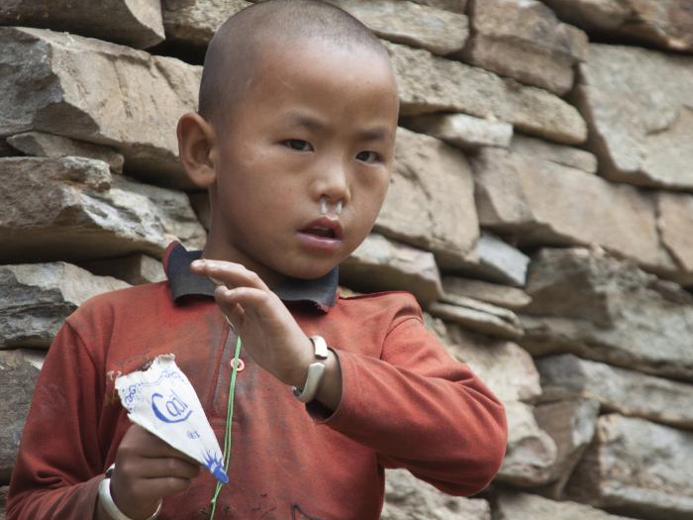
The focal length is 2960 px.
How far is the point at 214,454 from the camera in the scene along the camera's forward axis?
12.0ft

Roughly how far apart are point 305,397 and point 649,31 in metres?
4.04

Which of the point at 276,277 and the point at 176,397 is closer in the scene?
the point at 176,397

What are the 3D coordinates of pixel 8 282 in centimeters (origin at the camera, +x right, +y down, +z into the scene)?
(-59, 4, 517)

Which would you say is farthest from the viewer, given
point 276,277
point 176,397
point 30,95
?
point 30,95

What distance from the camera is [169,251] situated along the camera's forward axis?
15.1ft

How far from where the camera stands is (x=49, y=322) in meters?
5.11

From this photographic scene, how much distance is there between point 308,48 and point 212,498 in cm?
73

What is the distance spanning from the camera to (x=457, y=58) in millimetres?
6951

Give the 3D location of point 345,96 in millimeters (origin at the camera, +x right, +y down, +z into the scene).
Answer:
(-2, -238, 4315)

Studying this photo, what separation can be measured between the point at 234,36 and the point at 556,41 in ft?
9.02

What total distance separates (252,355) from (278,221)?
20.6 inches

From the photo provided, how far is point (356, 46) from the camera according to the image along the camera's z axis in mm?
4464

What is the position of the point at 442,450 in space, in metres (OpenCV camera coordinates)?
(0.13, 0.26, 4.03)

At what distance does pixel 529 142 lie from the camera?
285 inches

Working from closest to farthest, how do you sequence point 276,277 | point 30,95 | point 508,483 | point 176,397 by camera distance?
1. point 176,397
2. point 276,277
3. point 30,95
4. point 508,483

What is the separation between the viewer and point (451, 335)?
6704 millimetres

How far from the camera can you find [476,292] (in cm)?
686

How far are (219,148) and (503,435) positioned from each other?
2.12ft

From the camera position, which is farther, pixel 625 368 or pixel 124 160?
pixel 625 368

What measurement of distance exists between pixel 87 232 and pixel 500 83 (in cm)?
202

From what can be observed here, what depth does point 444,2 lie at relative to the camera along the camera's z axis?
6.81m

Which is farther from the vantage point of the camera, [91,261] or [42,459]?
[91,261]
